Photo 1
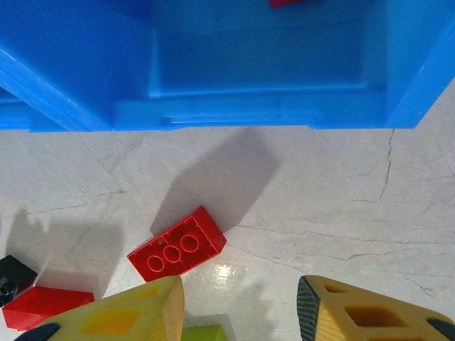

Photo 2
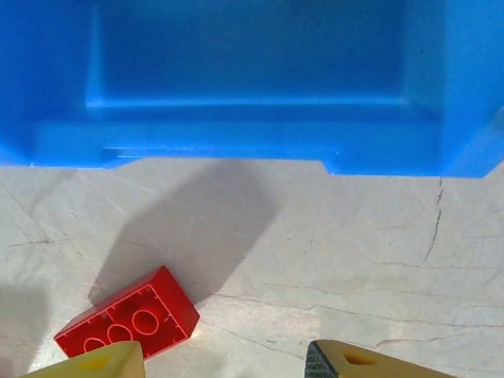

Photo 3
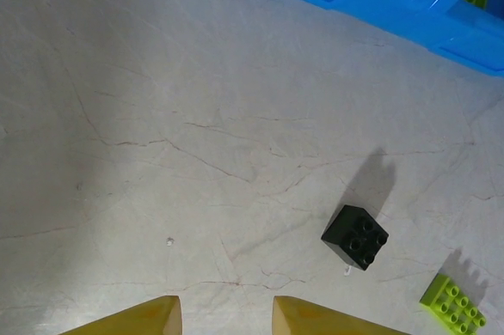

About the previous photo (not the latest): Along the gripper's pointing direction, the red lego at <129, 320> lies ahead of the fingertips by 8 centimeters.
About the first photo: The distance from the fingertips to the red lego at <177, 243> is 12 centimeters.
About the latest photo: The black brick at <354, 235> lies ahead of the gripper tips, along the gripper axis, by 12 centimeters.
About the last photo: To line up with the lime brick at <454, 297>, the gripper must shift right.
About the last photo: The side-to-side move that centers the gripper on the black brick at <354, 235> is 9 centimeters right.
